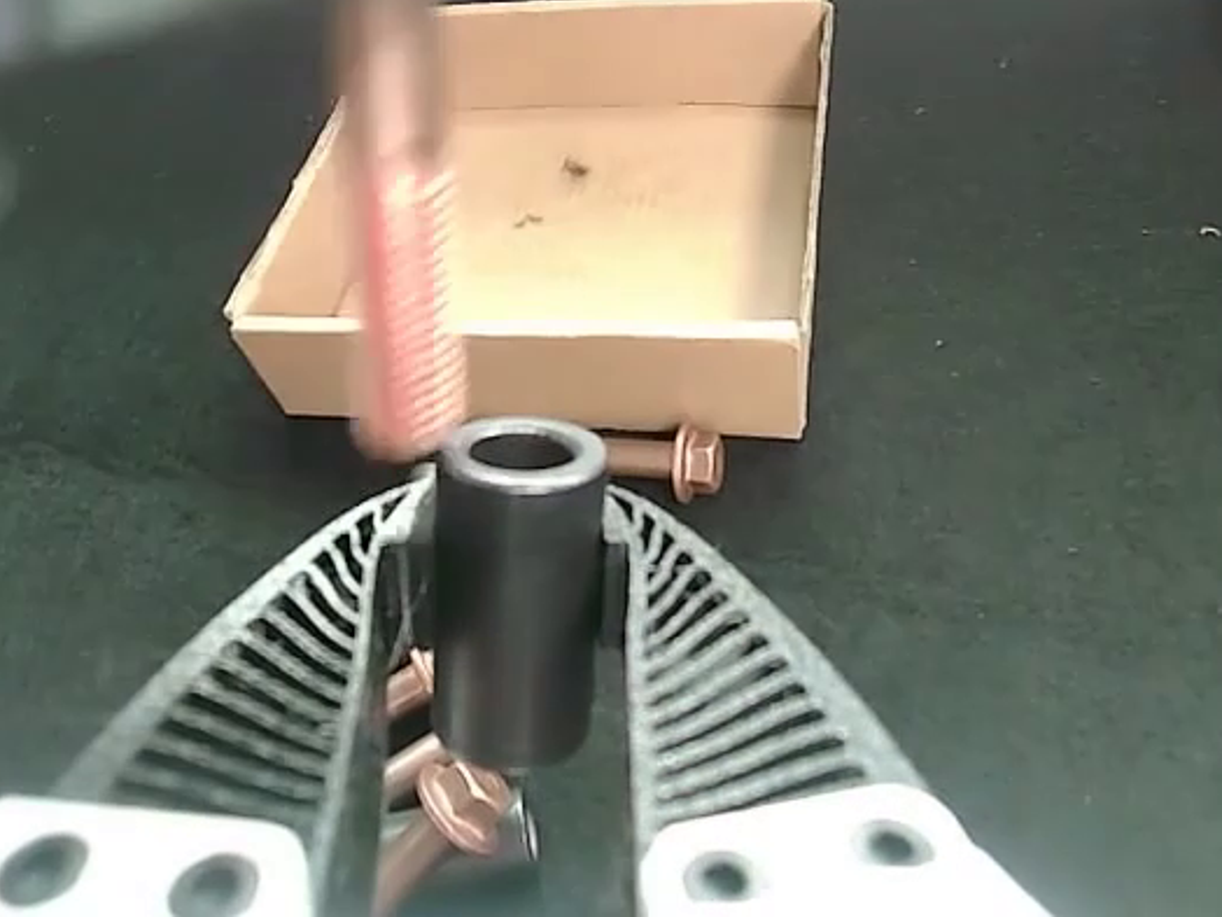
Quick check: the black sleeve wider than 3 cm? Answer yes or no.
No.
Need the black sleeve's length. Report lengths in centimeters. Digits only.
4.0
